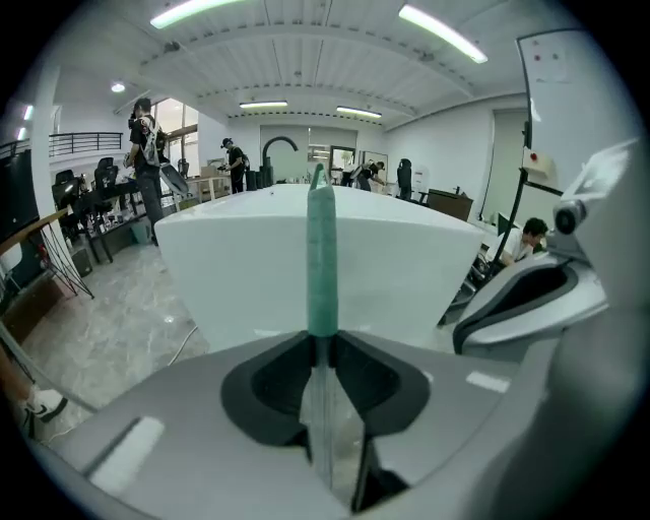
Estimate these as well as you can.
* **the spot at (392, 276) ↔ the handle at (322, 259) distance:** 6.6 inches
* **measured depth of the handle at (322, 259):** 3.9 inches
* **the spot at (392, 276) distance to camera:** 8.8 inches
